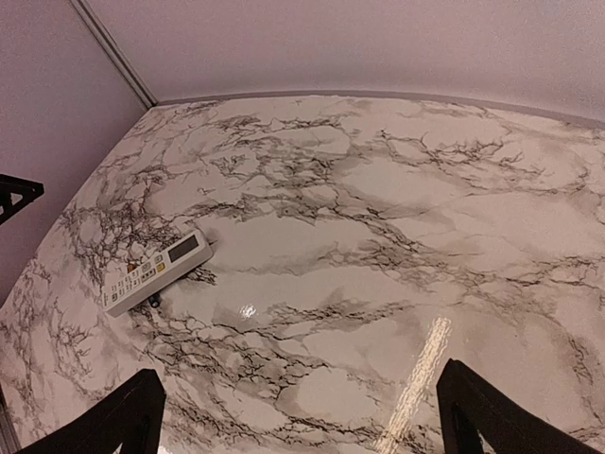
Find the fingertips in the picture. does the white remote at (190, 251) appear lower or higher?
higher
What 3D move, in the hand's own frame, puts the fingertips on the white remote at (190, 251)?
117 millimetres left, then 93 millimetres down, then 237 millimetres forward
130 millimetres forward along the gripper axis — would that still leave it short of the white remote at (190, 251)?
yep
